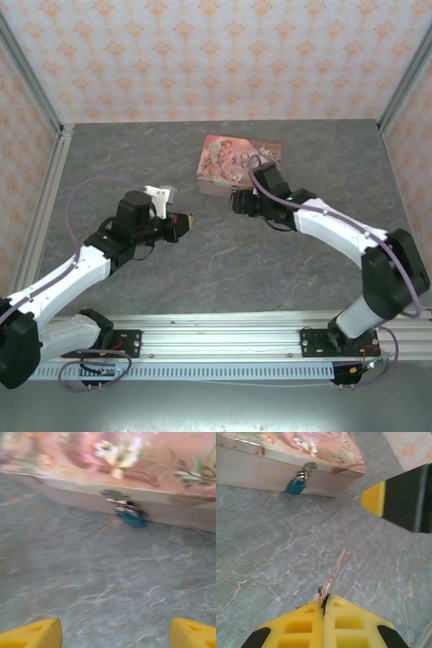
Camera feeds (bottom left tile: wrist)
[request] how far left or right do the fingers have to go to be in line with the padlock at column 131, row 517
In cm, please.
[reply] right by 1.4 cm
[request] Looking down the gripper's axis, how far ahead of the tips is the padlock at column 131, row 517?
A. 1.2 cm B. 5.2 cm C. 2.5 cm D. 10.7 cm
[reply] D
